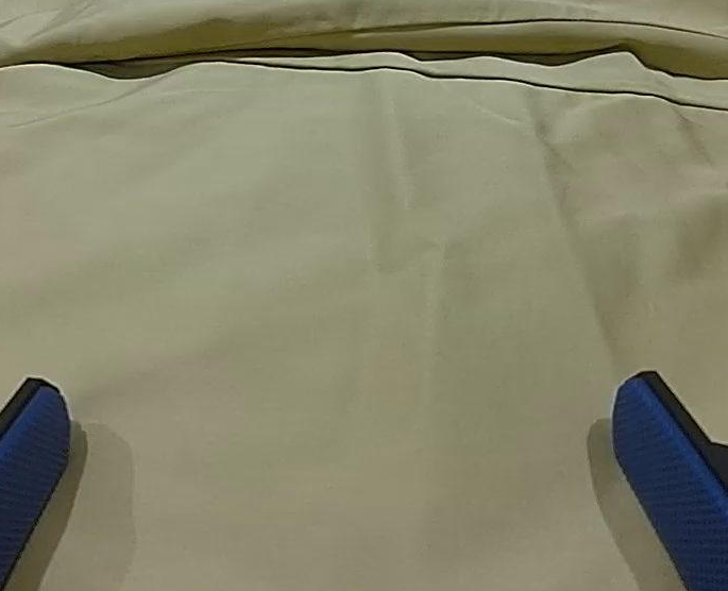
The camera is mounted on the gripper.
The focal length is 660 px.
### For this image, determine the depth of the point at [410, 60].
The camera depth at the point at [410, 60] is 22.9 centimeters.

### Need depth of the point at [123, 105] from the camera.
The distance from the camera to the point at [123, 105] comes out to 20.0 centimeters.

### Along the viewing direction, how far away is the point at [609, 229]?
The picture puts the point at [609, 229] at a depth of 15.7 centimeters.

